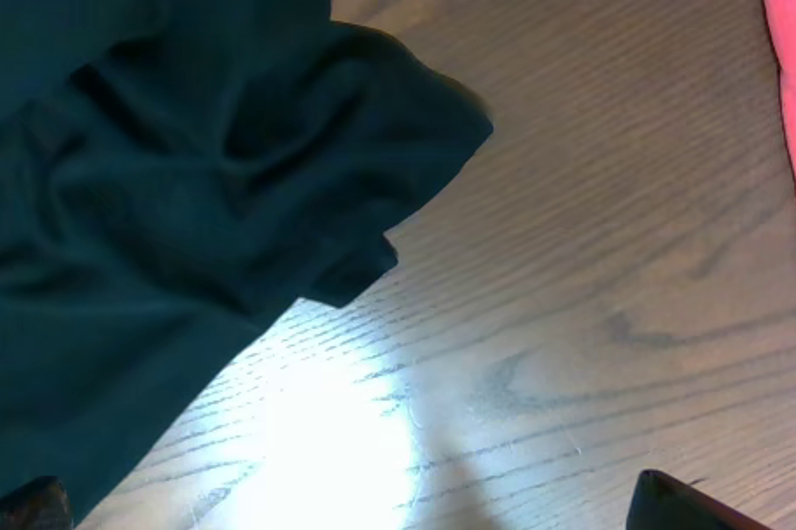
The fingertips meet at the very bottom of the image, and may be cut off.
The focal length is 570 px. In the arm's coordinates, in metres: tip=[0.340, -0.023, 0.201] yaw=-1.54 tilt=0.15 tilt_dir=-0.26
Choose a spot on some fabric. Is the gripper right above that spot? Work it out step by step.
Fabric: pixel (95, 174)
Going straight down, the gripper lands at: (330, 268)
Offset right in the image ≈ -0.114 m
Offset up in the image ≈ 0.047 m
Image right, in the arm's axes = (cos(yaw), sin(yaw)) = (cos(-1.54), sin(-1.54)) = (0.031, -1.000)
Image up, in the arm's axes = (-sin(yaw), cos(yaw)) = (1.000, 0.031)
Move = offset right * image right + offset up * image up = -0.114 * (0.031, -1.000) + 0.047 * (1.000, 0.031) = (0.043, 0.115) m
New position = tip + move = (0.340, -0.023) + (0.043, 0.115) = (0.383, 0.092) m
Length of the move = sqrt(0.043^2 + 0.115^2) = 0.123 m
Lined up (within 0.02 m)? 0.123 >= 0.02, so no
